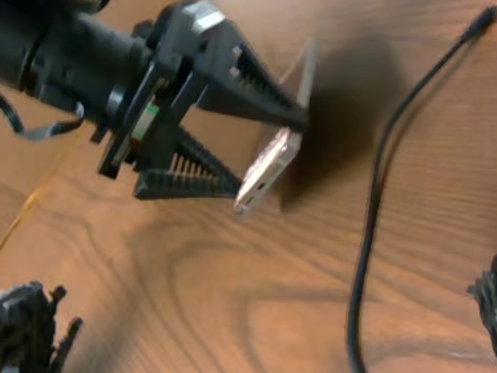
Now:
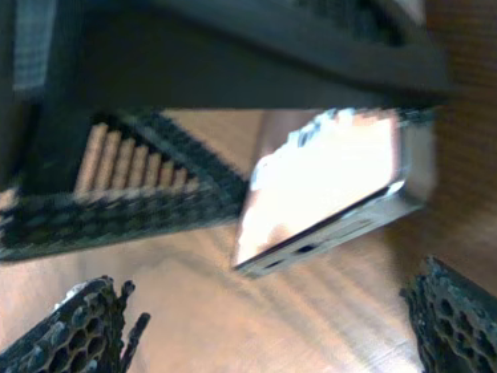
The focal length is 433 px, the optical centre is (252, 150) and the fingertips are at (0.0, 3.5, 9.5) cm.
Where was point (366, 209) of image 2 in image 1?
[278, 157]
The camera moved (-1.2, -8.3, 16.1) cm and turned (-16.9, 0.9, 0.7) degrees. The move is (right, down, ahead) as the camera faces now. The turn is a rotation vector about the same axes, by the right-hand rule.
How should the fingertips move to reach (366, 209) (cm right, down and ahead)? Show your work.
Same point in image 1: (278, 157)
Lens distortion: small
Corrected for the turn = (278, 157) rotated by (16.9, -0.9, -0.7) degrees = (271, 26)
Disparity in y = 26 - 209 = -183 px
Pixels from centre = 26 - 150 = -124 px
Depth = (focal length * move down - pixels from centre * move ahead) / disparity = (433 * (-8.3) - (-124) * 16.1) / (-183) = (-3593.9 - (-1996.4)) / (-183) = -1597.5 / (-183) = 8.7 cm
Right of the camera = (x - centre x) * depth / focal length = (366 - 252) * 8.7 / 433 = 2.3 cm
Down from the camera = (y - centre y) * depth / focal length = (209 - 150) * 8.7 / 433 = 1.2 cm
Offset = (right, down, depth) - fingertips = (2.3, 1.2, 8.7) - (0.0, 3.5, 9.5) = (2.3, -2.3, -0.8) cm
Between the fingers? no
